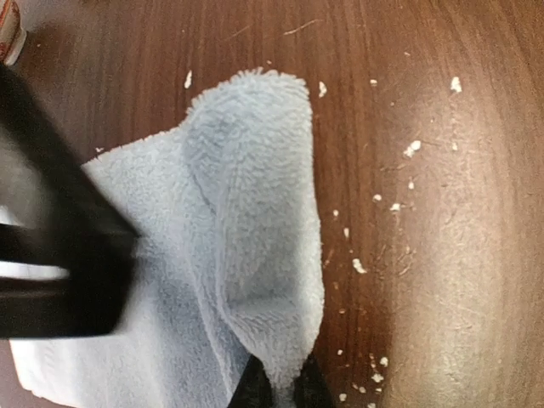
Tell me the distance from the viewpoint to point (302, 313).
In camera coordinates, point (302, 313) has a depth of 0.095 meters.

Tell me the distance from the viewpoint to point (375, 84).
In camera coordinates, point (375, 84) has a depth of 0.097 meters.

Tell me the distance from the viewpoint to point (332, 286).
In camera coordinates, point (332, 286) has a depth of 0.102 meters.

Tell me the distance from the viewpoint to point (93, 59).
In camera coordinates, point (93, 59) has a depth of 0.147 meters.

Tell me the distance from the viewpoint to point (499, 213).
In camera coordinates, point (499, 213) has a depth of 0.084 meters.

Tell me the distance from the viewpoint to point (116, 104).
In camera coordinates, point (116, 104) has a depth of 0.136 meters.

